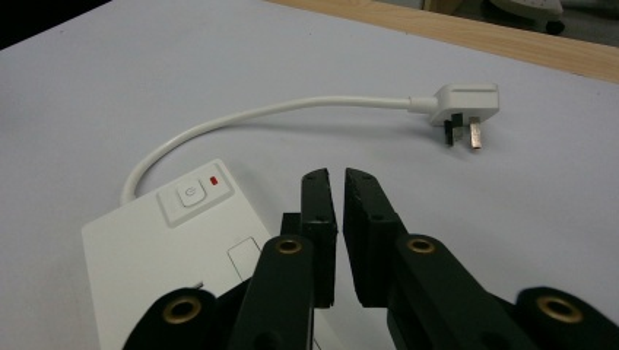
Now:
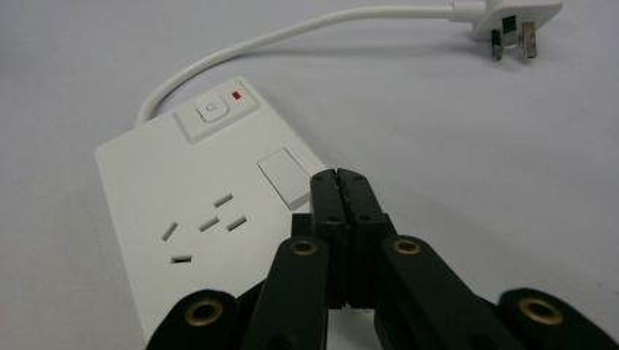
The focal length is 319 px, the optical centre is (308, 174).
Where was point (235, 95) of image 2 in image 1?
[213, 180]
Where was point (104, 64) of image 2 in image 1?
[96, 128]
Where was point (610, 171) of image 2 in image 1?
[535, 262]
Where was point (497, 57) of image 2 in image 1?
[449, 144]
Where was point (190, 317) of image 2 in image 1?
on the gripper
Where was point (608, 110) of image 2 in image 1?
[537, 202]
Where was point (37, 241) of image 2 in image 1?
[18, 313]
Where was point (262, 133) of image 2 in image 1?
[233, 220]
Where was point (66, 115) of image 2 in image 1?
[57, 180]
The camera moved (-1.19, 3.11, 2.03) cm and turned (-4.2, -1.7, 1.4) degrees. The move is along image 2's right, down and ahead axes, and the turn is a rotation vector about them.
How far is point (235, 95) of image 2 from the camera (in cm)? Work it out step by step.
In image 1: (213, 180)
Lens distortion: small
With the camera's turn undone = (213, 180) rotated by (4.2, 1.7, -1.4) degrees = (223, 159)
Disparity in y = 159 - 95 = 64 px
Pixels from centre = 159 - 174 = -15 px
Depth = (focal length × move down - pixels from centre × move ahead) / disparity = (319 × 3.11 - (-15) × 2.03) / 64 = (992.09 - (-30.45)) / 64 = 1022.54 / 64 = 16.0 cm
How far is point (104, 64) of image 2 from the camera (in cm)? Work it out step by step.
In image 1: (96, 128)
Lens distortion: small
With the camera's turn undone = (96, 128) rotated by (4.2, 1.7, -1.4) degrees = (106, 110)
Disparity in y = 110 - 64 = 46 px
Pixels from centre = 110 - 174 = -64 px
Depth = (focal length × move down - pixels from centre × move ahead) / disparity = (319 × 3.11 - (-64) × 2.03) / 46 = (992.09 - (-129.92)) / 46 = 1122.01 / 46 = 24.4 cm
